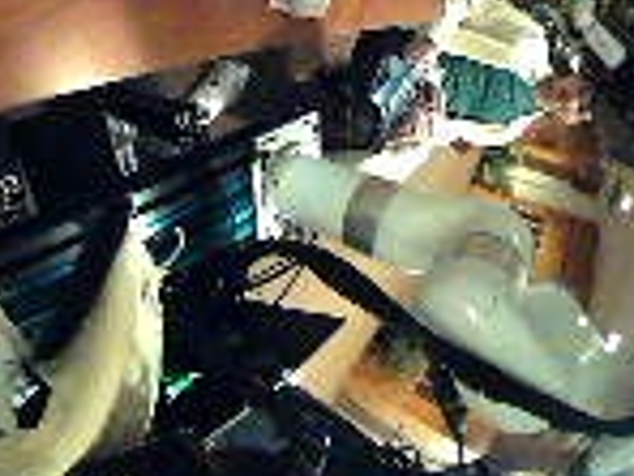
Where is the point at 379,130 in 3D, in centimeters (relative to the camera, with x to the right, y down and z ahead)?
(17.7, -27.4, 86.9)

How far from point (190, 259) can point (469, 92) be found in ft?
3.586

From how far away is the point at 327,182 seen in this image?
15.69 inches

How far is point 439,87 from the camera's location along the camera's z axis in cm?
98.9

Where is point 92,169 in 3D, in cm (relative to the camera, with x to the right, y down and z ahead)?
(-45.9, -12.0, 55.6)

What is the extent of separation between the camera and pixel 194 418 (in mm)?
310

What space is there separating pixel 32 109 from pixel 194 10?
1.578ft

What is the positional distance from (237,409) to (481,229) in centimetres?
27.6

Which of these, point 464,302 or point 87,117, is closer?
point 464,302

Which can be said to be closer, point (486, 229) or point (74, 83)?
point (74, 83)

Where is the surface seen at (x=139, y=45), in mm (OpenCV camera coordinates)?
(-120, -133, 176)

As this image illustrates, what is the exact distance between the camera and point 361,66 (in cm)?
91.5

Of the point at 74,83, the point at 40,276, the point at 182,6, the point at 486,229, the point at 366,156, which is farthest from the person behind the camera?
the point at 366,156

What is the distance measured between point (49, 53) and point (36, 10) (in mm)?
30

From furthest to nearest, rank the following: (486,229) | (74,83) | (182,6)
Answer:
(486,229)
(182,6)
(74,83)

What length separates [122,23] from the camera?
0.157m

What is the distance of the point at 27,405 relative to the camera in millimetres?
254

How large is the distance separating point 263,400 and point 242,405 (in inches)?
1.52

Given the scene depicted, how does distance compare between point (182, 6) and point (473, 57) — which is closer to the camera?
point (182, 6)

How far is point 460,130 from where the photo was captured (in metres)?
1.224

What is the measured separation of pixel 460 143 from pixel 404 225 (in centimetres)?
112.2

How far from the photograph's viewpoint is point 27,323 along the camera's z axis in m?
0.246

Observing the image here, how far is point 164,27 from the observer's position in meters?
0.185
